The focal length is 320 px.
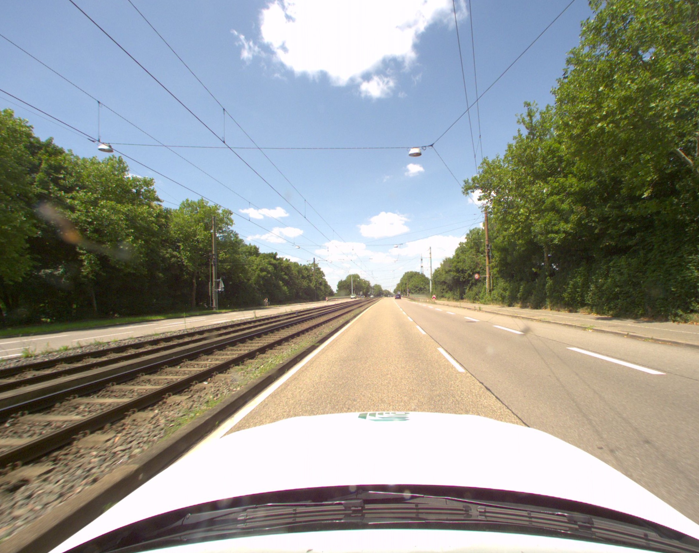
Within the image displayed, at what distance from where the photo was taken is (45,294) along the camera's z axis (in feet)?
97.2

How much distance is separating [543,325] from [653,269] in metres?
5.34

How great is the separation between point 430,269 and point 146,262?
181ft

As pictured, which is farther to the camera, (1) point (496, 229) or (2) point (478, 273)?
(2) point (478, 273)

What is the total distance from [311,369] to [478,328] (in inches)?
355

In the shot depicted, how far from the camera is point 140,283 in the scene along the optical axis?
115ft

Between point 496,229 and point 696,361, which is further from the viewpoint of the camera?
point 496,229

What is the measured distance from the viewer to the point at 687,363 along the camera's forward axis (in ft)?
19.7

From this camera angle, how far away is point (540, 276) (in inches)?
932

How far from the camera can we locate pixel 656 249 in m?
13.1

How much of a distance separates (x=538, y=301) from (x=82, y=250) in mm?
41121

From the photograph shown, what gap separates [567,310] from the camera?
19606mm

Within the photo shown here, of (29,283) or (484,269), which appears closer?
(29,283)

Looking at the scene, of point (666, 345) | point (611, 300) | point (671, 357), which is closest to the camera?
point (671, 357)

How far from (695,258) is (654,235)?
3.18m

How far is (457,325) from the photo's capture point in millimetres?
14159

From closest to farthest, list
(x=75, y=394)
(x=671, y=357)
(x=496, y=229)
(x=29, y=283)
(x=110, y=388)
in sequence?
(x=75, y=394) → (x=110, y=388) → (x=671, y=357) → (x=29, y=283) → (x=496, y=229)

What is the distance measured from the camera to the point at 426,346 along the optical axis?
29.2 ft

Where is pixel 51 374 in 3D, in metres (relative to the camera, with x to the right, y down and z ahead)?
(-5.69, 1.89, 6.62)

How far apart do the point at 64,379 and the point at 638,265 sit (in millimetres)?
20598

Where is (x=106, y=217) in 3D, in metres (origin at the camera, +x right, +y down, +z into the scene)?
(-19.56, -4.66, 28.15)

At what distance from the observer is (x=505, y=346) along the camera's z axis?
8.45 metres

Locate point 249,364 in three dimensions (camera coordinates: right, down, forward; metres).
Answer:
(-2.16, 1.93, 7.12)
